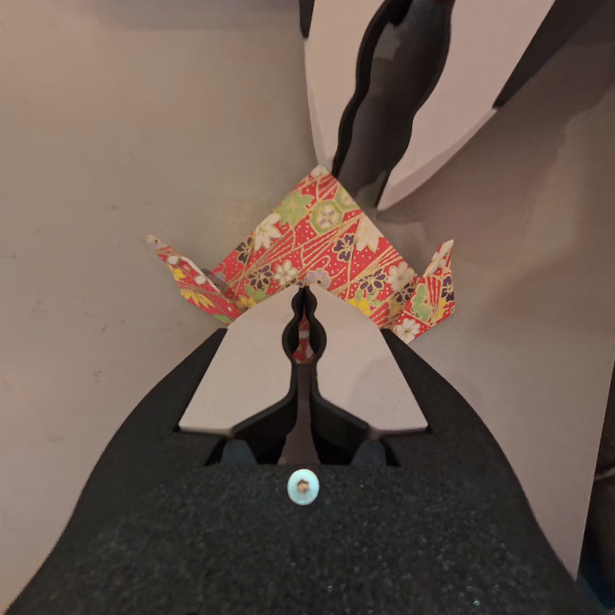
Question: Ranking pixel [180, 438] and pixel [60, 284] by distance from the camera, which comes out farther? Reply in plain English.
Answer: Looking at pixel [180, 438] and pixel [60, 284], the one further back is pixel [60, 284].

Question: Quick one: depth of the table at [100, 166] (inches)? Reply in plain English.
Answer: The camera sees the table at [100, 166] at a depth of 6.2 inches.

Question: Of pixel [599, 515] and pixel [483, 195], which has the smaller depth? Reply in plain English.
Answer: Looking at pixel [599, 515] and pixel [483, 195], what sits nearer the lens is pixel [483, 195].

